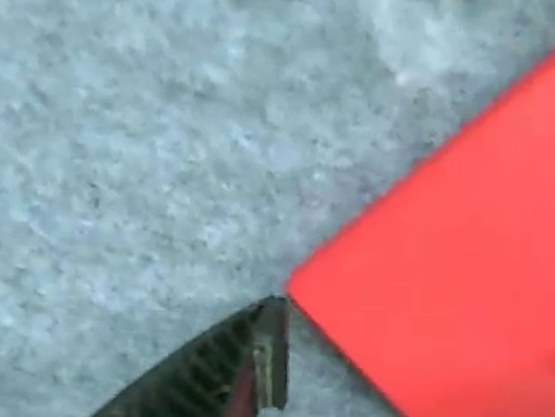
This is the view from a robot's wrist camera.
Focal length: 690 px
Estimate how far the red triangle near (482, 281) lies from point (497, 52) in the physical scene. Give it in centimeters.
3.6

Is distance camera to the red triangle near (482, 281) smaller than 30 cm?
Yes

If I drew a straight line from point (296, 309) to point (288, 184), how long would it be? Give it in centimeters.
2.4

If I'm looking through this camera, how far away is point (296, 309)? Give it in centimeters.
12.4

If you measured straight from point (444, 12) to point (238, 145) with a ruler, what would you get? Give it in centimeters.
3.9

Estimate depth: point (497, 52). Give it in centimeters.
10.3

